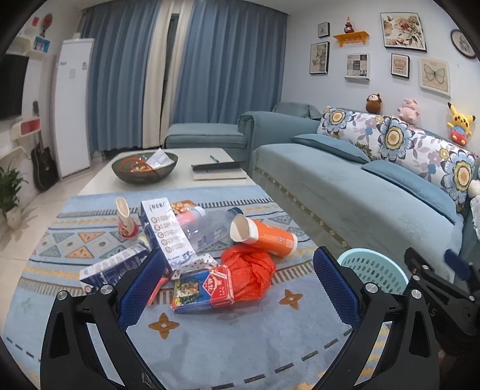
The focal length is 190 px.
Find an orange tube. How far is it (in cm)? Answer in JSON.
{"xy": [264, 235], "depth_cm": 29.7}
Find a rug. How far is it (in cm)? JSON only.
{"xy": [210, 339], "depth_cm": 19.4}
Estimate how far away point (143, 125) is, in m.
2.074
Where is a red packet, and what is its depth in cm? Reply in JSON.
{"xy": [203, 288], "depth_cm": 23.7}
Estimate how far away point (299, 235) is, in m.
0.426
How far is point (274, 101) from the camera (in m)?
2.538
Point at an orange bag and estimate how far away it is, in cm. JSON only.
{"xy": [250, 271], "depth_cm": 26.8}
